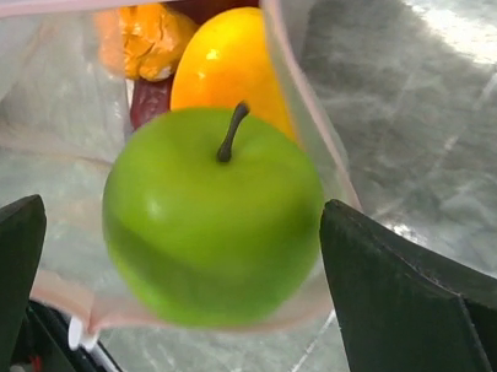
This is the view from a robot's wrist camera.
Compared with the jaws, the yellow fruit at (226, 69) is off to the right.
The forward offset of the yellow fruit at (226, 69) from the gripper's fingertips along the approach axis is three inches.
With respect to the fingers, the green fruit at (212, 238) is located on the right.
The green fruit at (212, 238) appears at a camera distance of six inches.
